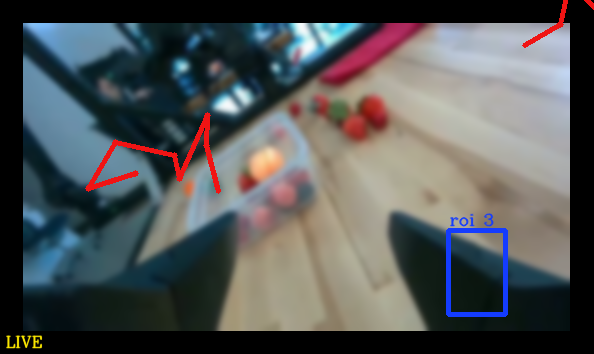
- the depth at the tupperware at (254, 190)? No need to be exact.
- About 30 cm
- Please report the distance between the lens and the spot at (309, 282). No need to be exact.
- About 26 cm
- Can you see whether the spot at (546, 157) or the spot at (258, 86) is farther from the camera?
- The spot at (258, 86)
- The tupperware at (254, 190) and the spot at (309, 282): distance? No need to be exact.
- About 11 cm
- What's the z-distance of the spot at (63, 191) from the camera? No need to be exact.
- About 72 cm
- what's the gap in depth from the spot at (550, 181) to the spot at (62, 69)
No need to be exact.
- About 37 cm
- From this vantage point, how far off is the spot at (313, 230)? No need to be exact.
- About 30 cm
